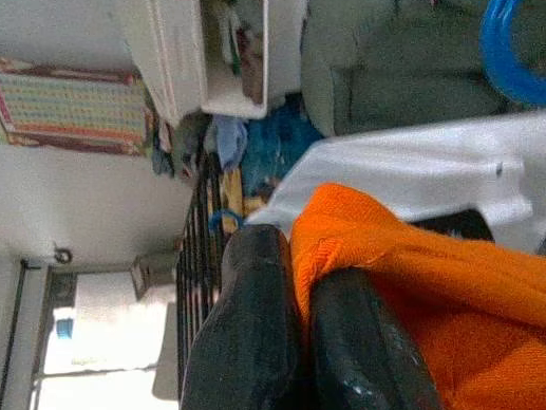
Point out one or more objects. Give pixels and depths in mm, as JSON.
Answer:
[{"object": "orange cloth", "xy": [471, 315], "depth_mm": 90}]

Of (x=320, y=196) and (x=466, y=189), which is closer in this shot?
(x=320, y=196)

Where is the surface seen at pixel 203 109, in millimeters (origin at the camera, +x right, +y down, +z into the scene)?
(-187, -253, 1142)

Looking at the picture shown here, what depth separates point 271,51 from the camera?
3.354 feet

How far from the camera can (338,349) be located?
6.0 cm

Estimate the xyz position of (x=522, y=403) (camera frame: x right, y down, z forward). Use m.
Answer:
(0.049, 0.039, 0.084)

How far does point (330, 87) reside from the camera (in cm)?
96.1

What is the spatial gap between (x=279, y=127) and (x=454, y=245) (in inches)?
40.85

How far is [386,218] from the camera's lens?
8.9 cm

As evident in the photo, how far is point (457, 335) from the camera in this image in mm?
90

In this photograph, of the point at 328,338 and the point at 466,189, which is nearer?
the point at 328,338

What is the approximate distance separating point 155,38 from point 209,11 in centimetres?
18.2

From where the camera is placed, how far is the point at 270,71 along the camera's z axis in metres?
1.053

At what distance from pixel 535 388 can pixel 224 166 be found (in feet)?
3.555

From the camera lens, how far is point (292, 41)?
1.042m

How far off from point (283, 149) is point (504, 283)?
100.6 cm

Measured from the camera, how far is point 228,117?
1.190 m
